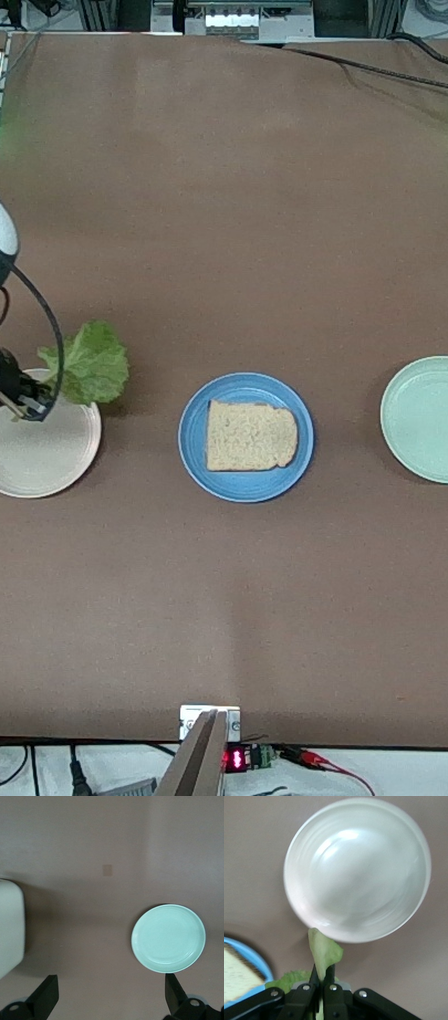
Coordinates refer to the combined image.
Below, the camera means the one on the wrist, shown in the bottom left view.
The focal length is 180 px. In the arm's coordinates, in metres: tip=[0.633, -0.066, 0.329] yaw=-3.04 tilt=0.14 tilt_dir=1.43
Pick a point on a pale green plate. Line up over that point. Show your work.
Pale green plate: pixel (168, 937)
Going straight down, the gripper lands at: (124, 904)
Offset right in the image ≈ 0.121 m
Offset up in the image ≈ -0.095 m
Image right, in the arm's axes = (cos(yaw), sin(yaw)) = (cos(-3.04), sin(-3.04)) = (-0.995, -0.101)
Image up, in the arm's axes = (-sin(yaw), cos(yaw)) = (0.101, -0.995)
Move = offset right × image right + offset up × image up = 0.121 × (-0.995, -0.101) + (-0.095) × (0.101, -0.995) = (-0.130, 0.082) m
Goal = tip + move = (0.633, -0.066) + (-0.130, 0.082) = (0.503, 0.016) m
Distance to move = √((-0.130)² + 0.082²) = 0.154 m
Lined up before the move (within 0.02 m)? 0.154 ≥ 0.02, so no
